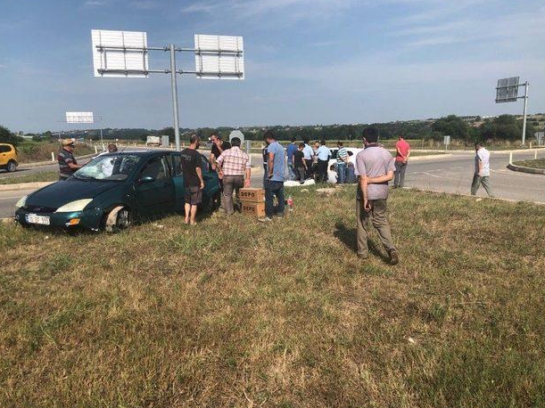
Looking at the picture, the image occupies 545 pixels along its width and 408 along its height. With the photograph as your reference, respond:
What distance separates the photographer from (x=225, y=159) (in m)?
8.52

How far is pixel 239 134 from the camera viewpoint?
588 inches

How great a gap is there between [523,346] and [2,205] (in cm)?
1335

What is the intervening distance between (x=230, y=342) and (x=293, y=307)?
87cm

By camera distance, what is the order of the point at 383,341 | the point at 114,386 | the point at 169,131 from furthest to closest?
the point at 169,131, the point at 383,341, the point at 114,386

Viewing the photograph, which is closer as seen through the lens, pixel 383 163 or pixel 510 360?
pixel 510 360

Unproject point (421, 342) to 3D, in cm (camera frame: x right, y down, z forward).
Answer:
(123, 114, 338)

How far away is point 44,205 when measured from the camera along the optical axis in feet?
22.3

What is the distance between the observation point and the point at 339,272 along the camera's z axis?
5.04 meters

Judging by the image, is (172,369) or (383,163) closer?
(172,369)

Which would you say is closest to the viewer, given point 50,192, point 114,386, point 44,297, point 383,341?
point 114,386

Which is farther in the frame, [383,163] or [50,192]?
[50,192]

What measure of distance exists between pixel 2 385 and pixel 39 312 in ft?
4.10

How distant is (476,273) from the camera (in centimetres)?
499

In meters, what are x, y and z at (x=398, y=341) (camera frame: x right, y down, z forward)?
(1.04, 1.14, 3.39)

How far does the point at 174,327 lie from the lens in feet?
11.8

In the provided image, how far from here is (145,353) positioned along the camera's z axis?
312 cm

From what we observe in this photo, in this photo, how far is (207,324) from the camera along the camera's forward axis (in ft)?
11.9

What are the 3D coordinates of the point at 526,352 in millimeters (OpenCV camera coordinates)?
(1944, 1136, 3145)

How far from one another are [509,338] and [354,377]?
146 cm

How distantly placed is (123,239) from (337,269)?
3.49 meters

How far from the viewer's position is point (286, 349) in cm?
321

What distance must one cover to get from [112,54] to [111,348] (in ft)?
52.0
